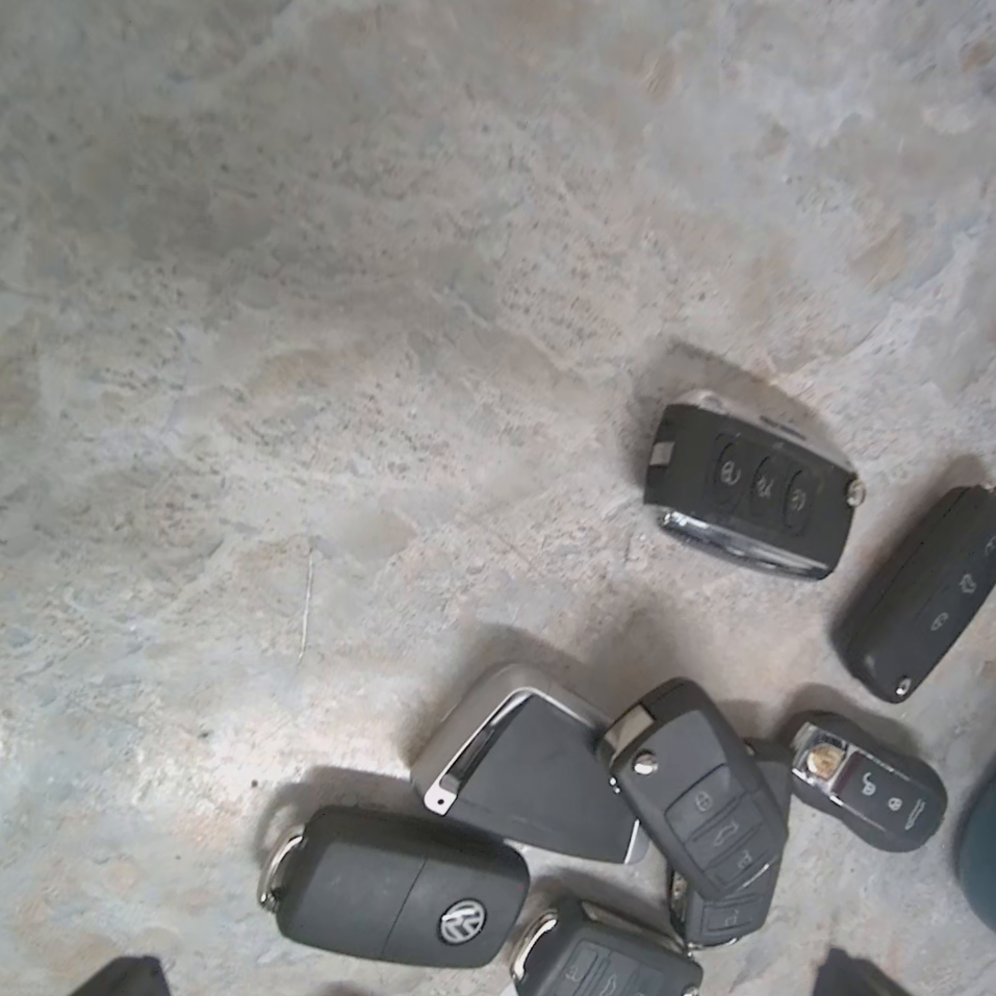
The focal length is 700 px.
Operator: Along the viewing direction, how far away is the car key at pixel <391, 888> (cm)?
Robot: about 17cm
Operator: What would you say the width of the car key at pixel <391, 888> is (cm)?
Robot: about 3cm
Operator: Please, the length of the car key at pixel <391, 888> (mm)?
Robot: about 66mm
